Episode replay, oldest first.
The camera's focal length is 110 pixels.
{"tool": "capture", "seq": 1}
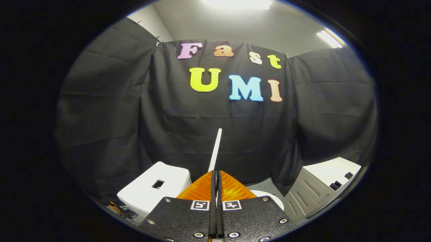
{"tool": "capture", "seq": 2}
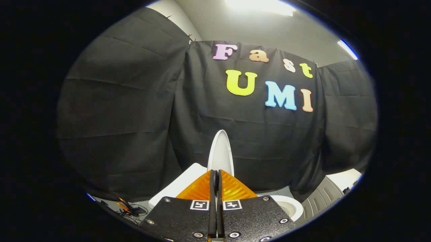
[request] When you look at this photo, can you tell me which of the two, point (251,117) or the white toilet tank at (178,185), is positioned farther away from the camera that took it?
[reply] point (251,117)
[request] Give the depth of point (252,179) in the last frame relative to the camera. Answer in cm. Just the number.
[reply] 101.3
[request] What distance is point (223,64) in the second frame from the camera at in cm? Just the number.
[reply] 105.9
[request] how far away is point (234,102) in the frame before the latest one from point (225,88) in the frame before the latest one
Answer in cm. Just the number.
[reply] 18.9
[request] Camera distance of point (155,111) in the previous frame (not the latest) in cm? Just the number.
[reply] 91.4
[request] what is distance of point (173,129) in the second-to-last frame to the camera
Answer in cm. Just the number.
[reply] 98.8
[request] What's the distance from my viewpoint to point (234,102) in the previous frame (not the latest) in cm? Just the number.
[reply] 106.6
